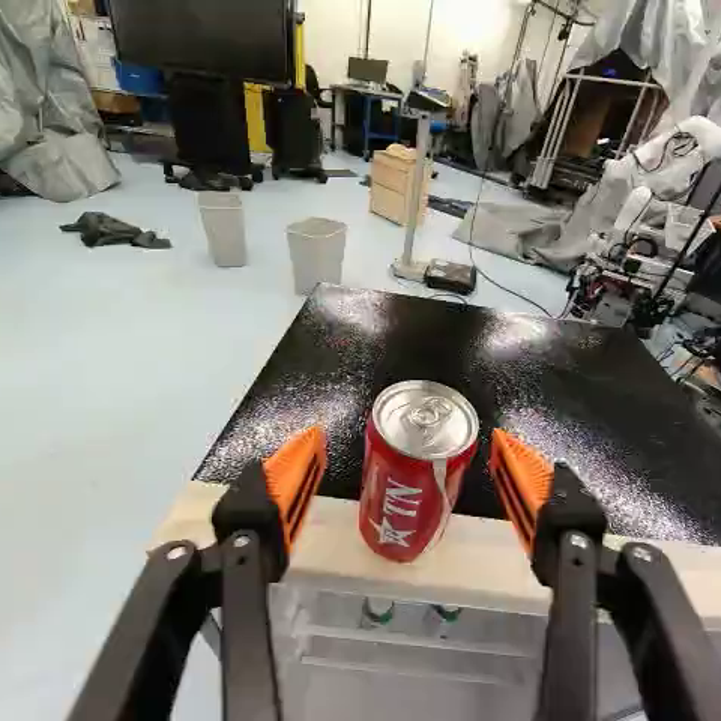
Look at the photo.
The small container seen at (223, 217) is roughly 23.5 cm across.
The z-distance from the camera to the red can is 18.4 cm.
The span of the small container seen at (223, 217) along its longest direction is 42.8 cm.
